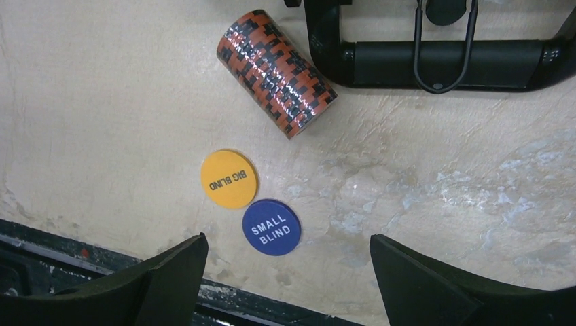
Robot, how far are your fingertips from the yellow button (centimeters)? A rough figure will do. Return JSON.

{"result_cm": 10}

